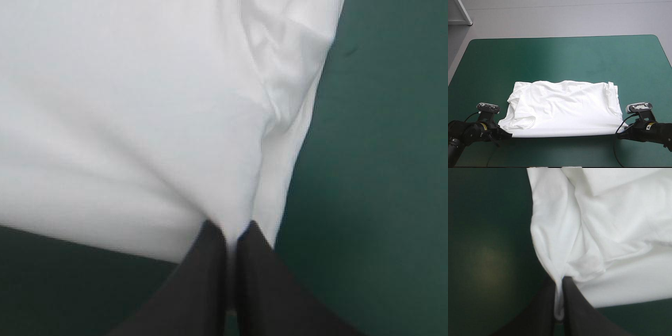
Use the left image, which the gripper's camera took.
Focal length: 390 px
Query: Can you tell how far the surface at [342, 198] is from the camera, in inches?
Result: Roughly 8.1in from the viewpoint.
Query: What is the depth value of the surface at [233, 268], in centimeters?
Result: It's about 11.1cm away.
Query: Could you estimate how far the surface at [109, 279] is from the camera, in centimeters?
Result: That's 22.6cm.
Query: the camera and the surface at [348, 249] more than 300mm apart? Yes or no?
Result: no
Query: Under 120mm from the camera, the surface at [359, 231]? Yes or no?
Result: no
